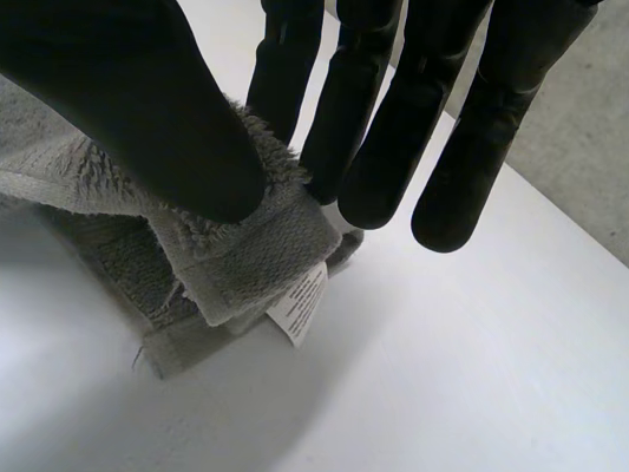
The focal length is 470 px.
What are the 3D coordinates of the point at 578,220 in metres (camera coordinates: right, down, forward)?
(0.332, -0.020, 0.591)

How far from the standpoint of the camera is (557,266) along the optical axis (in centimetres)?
45.7

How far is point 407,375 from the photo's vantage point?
0.792ft

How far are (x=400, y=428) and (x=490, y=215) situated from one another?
0.300m

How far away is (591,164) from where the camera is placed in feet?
1.856

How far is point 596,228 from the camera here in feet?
1.911

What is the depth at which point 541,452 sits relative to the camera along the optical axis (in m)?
0.254

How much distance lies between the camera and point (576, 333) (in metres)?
0.374

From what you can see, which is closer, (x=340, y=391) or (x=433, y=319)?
(x=340, y=391)

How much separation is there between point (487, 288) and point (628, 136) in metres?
0.340

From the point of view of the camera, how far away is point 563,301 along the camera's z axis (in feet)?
1.326

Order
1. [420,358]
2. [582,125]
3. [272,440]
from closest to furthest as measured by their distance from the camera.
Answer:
[272,440] → [420,358] → [582,125]

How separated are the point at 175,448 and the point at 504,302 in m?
0.259

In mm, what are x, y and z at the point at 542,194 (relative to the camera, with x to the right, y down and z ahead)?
(290, -53, 598)

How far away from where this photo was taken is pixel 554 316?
0.374m

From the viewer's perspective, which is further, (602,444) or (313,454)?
(602,444)

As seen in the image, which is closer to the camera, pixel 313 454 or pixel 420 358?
pixel 313 454

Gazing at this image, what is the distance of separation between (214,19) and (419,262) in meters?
0.377

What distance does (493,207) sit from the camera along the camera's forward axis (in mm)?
487

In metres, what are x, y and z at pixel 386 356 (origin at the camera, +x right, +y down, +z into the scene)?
(0.037, 0.063, 0.242)

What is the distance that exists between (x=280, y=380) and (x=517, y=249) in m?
0.311

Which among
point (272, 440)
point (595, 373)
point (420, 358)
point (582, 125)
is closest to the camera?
point (272, 440)

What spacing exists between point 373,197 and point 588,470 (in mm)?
240
